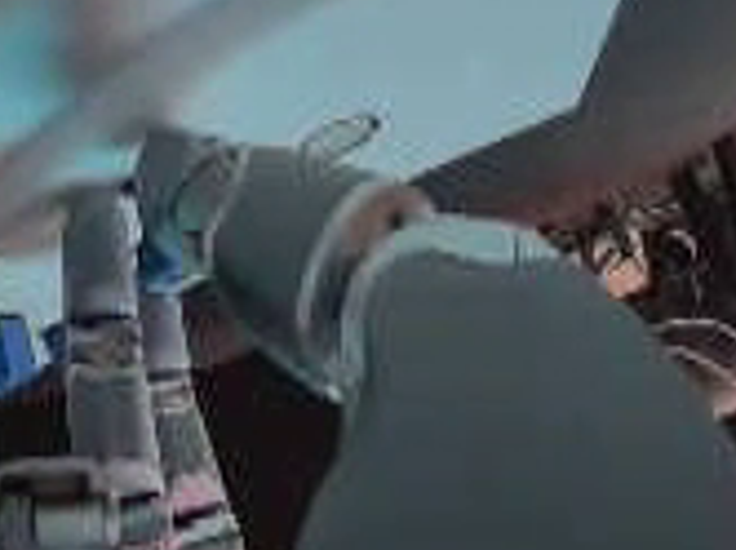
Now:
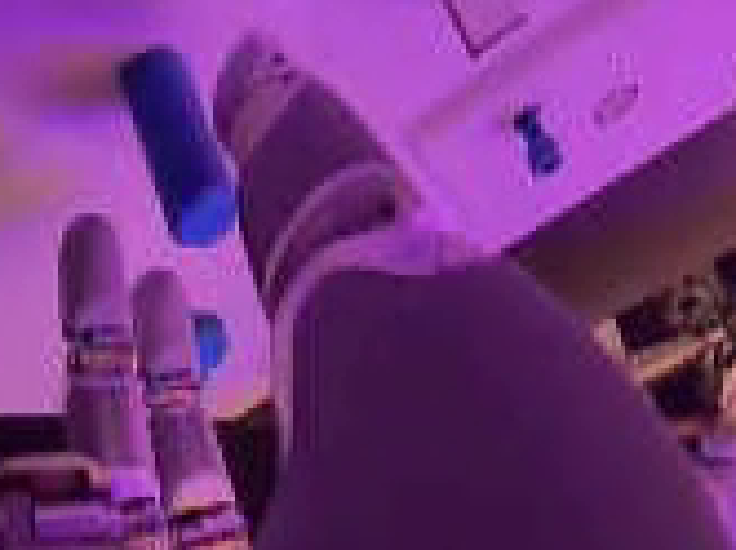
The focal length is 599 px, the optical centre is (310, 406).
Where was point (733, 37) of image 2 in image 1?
[569, 32]
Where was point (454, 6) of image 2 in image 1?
out of view
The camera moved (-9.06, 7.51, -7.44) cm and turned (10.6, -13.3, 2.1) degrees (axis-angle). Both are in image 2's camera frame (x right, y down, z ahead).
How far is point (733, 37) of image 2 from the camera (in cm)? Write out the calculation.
Match in image 1: (569, 32)
Lens distortion: too large to triangulate
Depth ~ 21.7 cm
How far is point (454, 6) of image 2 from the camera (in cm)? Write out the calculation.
Match in image 1: out of view, so can't triangulate
Depth ~ 13.7 cm
